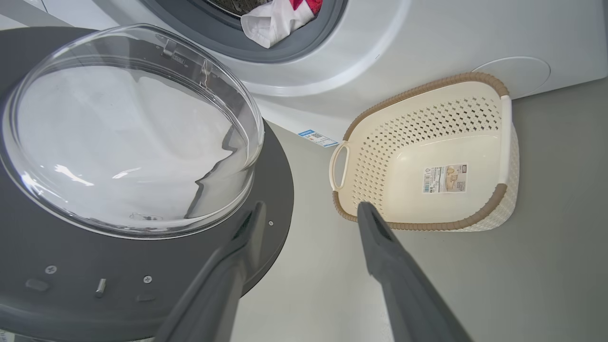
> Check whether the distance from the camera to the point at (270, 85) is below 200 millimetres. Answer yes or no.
no
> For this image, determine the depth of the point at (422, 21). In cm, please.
26.5 centimetres
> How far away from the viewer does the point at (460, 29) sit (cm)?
26.4 centimetres
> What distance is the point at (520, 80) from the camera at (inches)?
12.3 inches
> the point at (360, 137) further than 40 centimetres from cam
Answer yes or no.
yes
